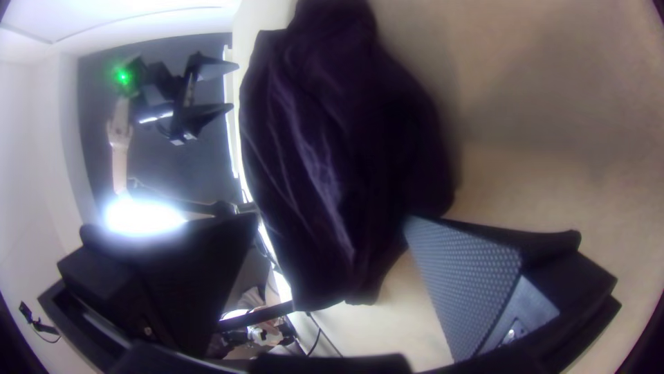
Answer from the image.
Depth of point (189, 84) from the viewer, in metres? ~0.323 m
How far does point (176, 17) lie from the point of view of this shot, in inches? ~40.0 in
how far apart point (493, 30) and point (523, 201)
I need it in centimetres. ~8.3 cm
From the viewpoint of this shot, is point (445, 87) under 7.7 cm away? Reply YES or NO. NO
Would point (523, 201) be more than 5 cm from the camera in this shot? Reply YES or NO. YES
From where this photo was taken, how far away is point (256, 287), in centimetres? ~224.2 cm
